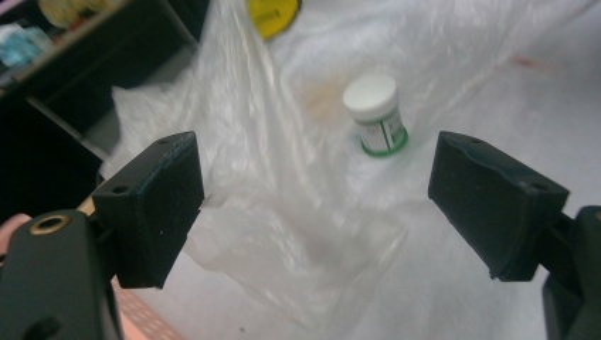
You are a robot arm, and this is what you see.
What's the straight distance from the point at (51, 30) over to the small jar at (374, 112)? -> 137 cm
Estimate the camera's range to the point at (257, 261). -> 23 cm
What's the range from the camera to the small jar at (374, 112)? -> 22 cm
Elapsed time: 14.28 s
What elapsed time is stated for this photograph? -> The stated elapsed time is 14.28 s.
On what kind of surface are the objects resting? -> A pale, whitish surface
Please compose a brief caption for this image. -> A robotic gripper is positioned above a small white container and crumpled translucent plastic.
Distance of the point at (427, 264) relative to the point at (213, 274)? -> 16 cm
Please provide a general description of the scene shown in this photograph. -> A small white container with a green base stands on a pale surface beside a crumpled sheet of translucent plastic. Two dark gripper fingers extend into the view from the left and right sides. A yellow object is partly visible at the top, and a dark area lies in the upper left.
